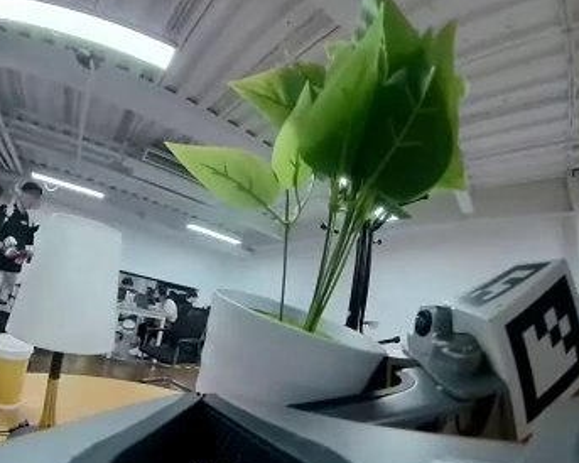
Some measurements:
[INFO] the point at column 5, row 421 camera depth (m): 0.18
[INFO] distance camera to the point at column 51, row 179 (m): 2.73
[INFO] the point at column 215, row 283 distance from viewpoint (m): 4.81
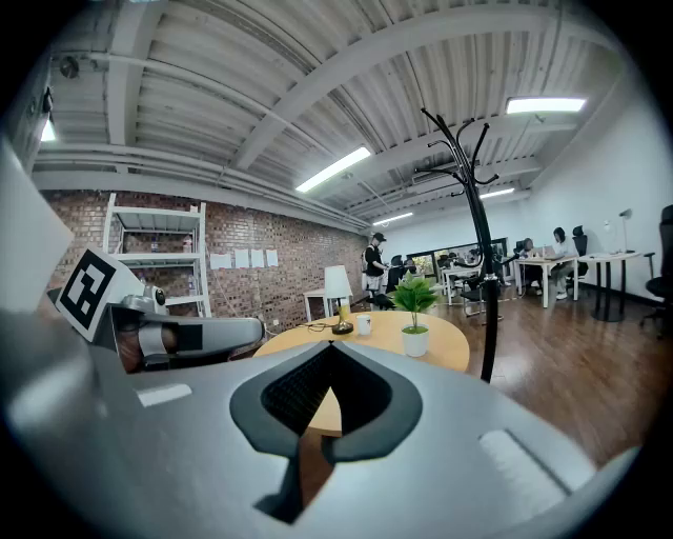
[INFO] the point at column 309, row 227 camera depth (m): 3.54
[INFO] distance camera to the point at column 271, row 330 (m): 2.47
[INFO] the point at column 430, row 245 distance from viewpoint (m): 4.66
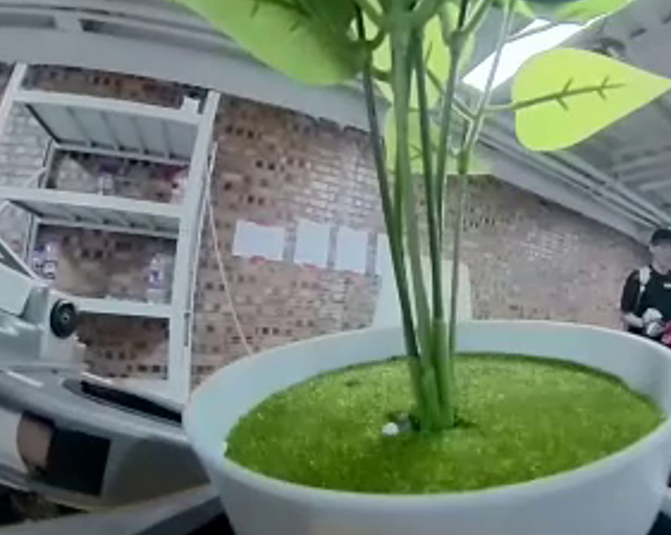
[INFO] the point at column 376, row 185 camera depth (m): 2.56
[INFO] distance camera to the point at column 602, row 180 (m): 2.72
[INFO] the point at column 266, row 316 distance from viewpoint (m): 2.28
